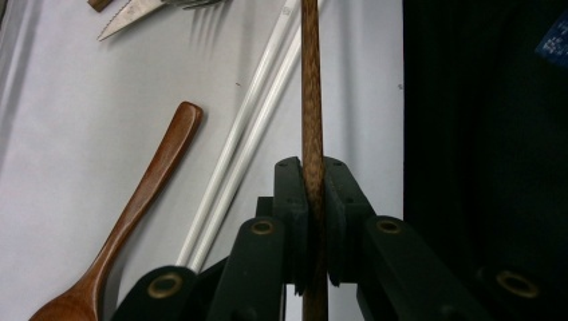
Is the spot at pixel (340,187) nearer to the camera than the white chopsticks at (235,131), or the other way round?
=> The spot at pixel (340,187)
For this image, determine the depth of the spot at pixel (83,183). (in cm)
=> 17.2 centimeters
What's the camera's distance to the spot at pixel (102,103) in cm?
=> 18.2 centimeters
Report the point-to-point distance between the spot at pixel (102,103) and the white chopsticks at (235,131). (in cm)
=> 8.8 centimeters
